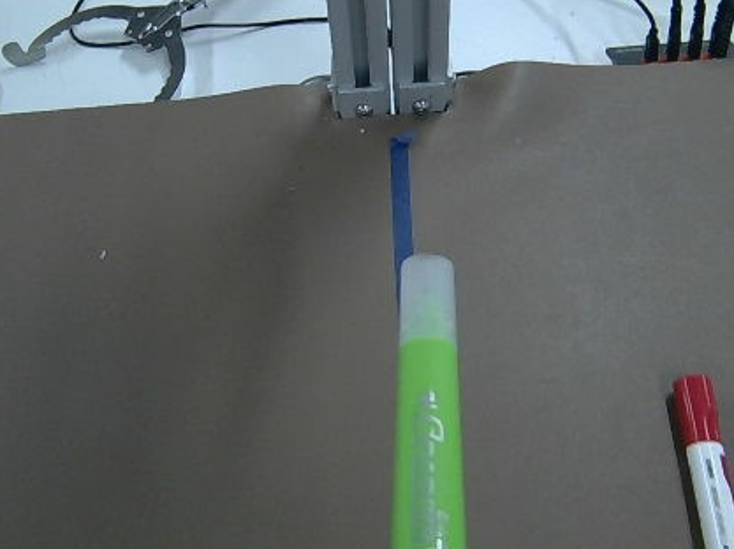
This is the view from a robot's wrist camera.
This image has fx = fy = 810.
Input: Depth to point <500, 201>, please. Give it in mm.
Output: 437 mm
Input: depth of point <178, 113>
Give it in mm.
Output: 487 mm
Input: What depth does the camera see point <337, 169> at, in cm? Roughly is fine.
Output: 46 cm
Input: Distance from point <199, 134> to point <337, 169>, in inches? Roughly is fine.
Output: 3 in
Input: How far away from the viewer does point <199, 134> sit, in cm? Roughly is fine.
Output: 48 cm
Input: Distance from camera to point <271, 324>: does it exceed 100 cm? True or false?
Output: false
